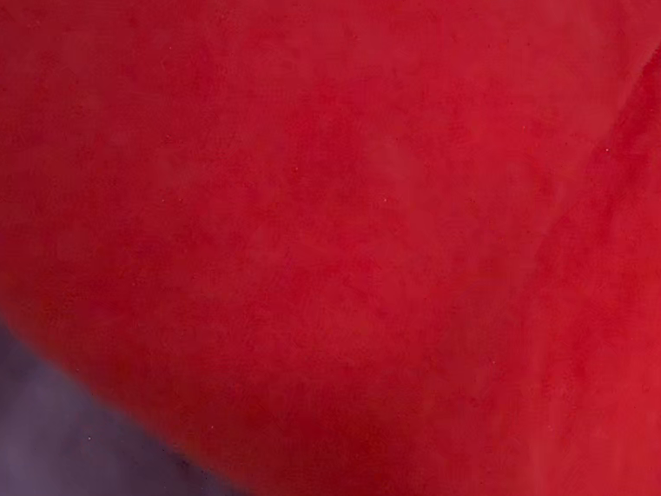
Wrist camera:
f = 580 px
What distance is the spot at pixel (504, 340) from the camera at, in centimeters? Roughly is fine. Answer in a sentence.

In this image, the depth of the spot at pixel (504, 340) is roughly 10 cm.

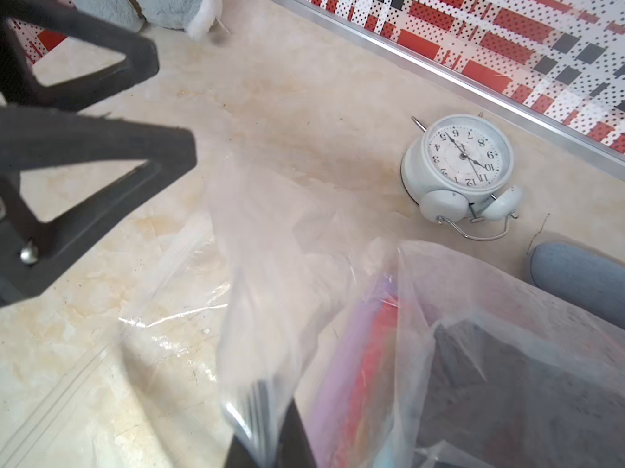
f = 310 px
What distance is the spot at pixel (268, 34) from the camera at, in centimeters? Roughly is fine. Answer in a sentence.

In this image, the depth of the spot at pixel (268, 34) is roughly 52 cm.

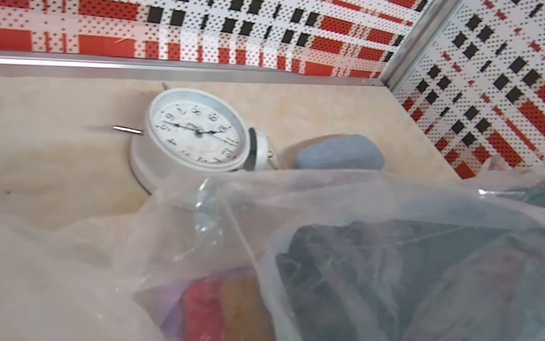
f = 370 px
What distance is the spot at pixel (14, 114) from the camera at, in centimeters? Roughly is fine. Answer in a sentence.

In this image, the depth of the spot at pixel (14, 114) is roughly 35 cm.

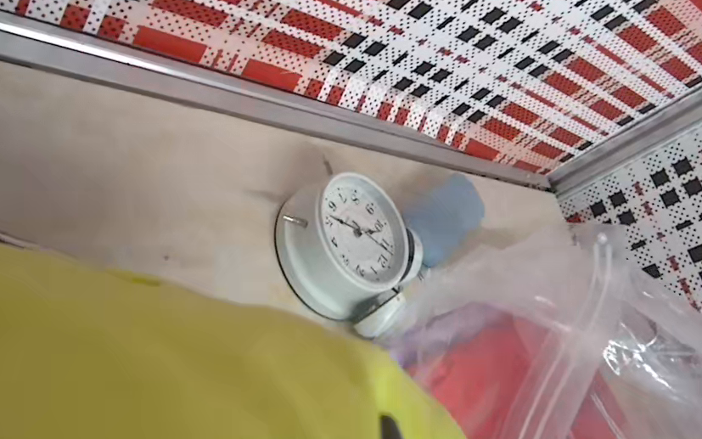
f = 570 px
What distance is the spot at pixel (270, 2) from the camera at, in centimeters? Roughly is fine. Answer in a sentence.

In this image, the depth of the spot at pixel (270, 2) is roughly 50 cm.

